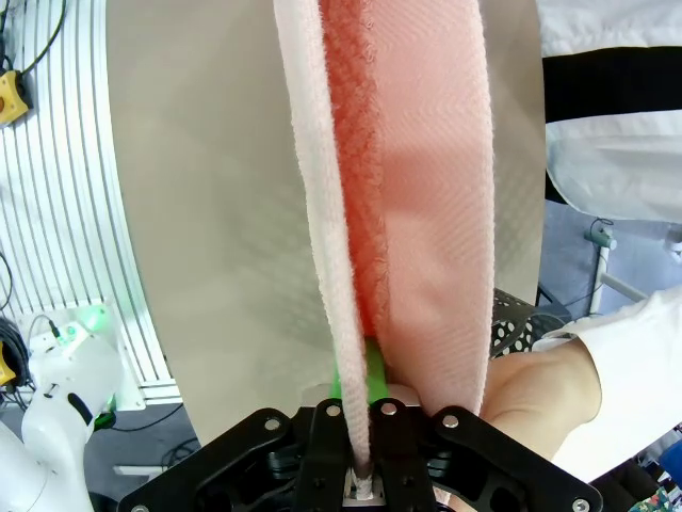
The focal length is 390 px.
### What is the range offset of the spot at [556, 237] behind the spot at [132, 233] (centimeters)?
about 115.9 centimeters

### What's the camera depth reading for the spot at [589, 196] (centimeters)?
about 47.2 centimeters

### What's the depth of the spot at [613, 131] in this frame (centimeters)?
about 38.6 centimeters

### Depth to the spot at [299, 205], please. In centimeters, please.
about 47.5 centimeters

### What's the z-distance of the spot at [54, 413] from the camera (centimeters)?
about 41.8 centimeters

